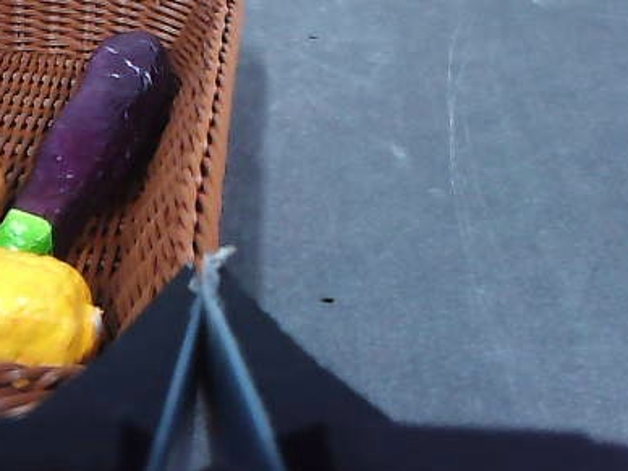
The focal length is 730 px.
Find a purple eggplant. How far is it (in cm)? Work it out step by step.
Pixel: (104, 135)
Endpoints: (50, 127), (133, 175)
Size in pixels = √((133 - 50)² + (175 - 127)²) = 96 px
Physical size ≈ 4.0 cm
Distance = focal length × physical size / size in pixels = 730 × 4.0 / 96 = 30.4 cm
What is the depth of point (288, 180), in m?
0.357
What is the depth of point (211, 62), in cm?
30.9
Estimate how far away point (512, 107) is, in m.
0.436
